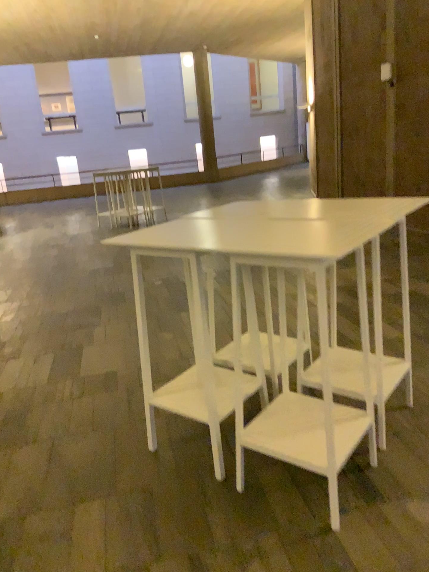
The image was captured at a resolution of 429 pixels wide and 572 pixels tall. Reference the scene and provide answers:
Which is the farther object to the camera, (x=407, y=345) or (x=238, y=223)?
(x=407, y=345)

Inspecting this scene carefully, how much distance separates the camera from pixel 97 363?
3.74 metres

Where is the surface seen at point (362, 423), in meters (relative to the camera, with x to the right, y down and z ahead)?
(0.68, 0.63, 2.20)

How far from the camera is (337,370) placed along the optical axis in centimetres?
266

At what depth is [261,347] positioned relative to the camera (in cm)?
265

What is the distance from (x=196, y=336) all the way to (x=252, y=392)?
1.49 ft

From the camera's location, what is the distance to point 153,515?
84.0 inches

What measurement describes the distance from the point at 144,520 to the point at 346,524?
2.84 ft

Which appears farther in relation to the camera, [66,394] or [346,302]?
[346,302]

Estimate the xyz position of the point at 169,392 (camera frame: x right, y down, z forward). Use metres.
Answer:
(-0.24, 0.57, 2.57)

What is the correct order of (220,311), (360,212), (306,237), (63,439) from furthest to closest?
1. (220,311)
2. (63,439)
3. (360,212)
4. (306,237)

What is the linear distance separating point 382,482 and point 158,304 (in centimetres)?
306

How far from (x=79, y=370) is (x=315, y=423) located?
2.09 m

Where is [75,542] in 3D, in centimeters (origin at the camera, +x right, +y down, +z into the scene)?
(-59, 108, 202)

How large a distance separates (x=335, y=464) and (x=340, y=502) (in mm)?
303

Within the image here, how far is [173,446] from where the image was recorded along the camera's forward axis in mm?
2621

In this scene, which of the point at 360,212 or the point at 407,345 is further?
the point at 407,345

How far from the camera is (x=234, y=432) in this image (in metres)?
2.25

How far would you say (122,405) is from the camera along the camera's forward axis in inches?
122

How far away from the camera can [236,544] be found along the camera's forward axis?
6.35ft

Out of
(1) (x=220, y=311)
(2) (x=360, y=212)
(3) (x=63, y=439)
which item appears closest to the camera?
(2) (x=360, y=212)

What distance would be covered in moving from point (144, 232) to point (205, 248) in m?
0.48

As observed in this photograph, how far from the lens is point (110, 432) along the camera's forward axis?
9.20 ft
